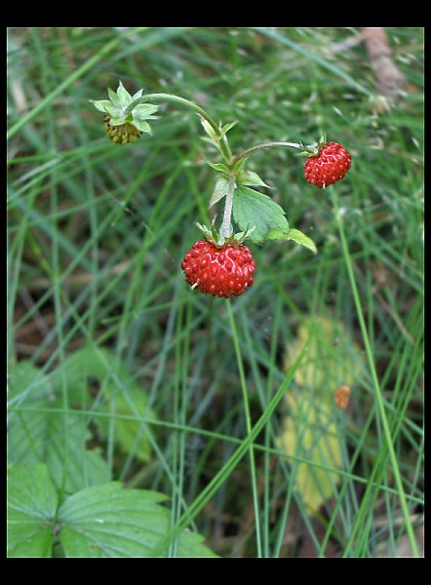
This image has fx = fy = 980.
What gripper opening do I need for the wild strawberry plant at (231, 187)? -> 1.7 in
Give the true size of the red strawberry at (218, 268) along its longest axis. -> 0.5 in
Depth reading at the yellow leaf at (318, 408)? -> 9.4 in
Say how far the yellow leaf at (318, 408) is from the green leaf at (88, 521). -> 2.5 in
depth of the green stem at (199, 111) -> 6.3 in
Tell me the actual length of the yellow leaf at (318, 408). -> 1.9 in
